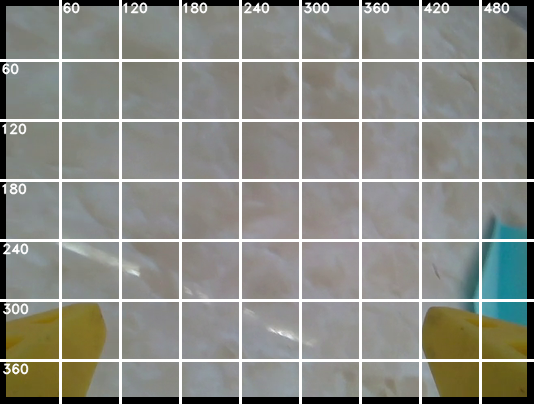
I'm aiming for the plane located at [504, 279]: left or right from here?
right

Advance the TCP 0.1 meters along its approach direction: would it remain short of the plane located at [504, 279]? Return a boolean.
true

